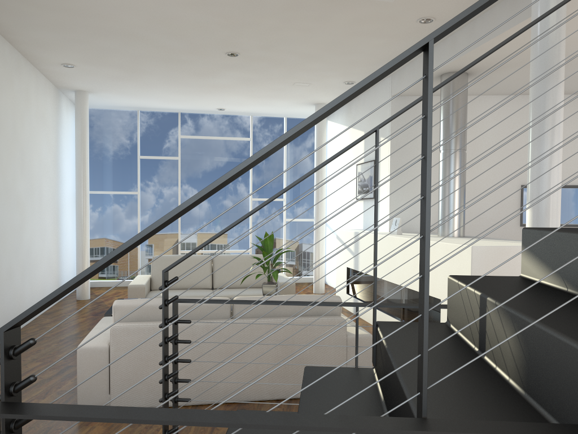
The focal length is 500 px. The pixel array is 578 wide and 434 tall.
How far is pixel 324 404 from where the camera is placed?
142cm

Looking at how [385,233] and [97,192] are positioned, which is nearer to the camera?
[385,233]

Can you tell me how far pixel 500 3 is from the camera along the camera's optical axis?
127 inches

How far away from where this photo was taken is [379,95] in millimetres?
5280

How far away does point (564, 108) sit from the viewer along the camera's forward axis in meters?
4.87

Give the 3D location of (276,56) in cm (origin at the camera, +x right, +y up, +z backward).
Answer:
(-11, 152, -439)

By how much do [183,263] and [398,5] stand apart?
10.8 feet

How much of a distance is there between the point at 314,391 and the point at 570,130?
178 inches

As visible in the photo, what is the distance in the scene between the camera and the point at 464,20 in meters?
0.82

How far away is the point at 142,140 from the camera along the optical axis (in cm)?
688

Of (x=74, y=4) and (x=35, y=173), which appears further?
(x=35, y=173)

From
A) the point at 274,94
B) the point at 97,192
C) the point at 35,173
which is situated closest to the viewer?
the point at 35,173

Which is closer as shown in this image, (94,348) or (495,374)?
(495,374)

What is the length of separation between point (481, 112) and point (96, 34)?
356cm

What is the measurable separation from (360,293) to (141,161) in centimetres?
369

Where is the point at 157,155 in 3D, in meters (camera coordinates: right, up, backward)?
(-1.82, 1.03, -6.93)

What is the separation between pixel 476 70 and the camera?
4.07 metres

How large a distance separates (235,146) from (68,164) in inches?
87.2

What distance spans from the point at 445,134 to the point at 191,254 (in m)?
3.04

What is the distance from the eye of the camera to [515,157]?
16.1 ft

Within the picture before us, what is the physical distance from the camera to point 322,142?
6.31 meters

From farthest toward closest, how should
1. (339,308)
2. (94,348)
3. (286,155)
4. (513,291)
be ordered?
(286,155) → (339,308) → (94,348) → (513,291)

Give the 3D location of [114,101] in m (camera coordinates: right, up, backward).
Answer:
(-2.19, 1.61, -6.27)
